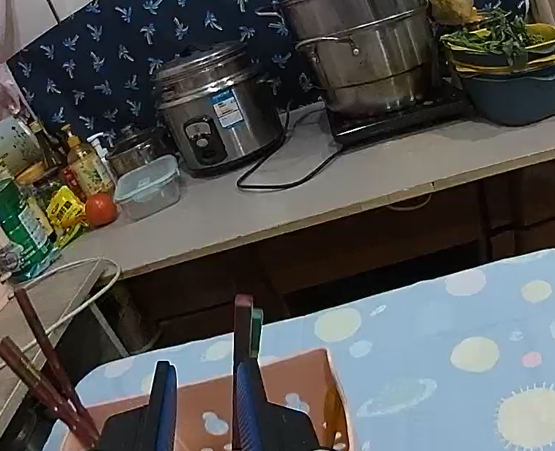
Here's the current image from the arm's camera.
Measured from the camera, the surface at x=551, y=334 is 14.4 inches away.
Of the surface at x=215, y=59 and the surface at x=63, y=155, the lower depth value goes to the surface at x=215, y=59.
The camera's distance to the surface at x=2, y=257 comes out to 32.1 inches.
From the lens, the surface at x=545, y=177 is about 29.0 inches away.
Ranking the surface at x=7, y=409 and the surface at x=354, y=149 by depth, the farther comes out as the surface at x=354, y=149.
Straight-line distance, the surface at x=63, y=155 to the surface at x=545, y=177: 45.6 inches.
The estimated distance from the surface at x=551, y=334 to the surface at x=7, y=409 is 24.0 inches.
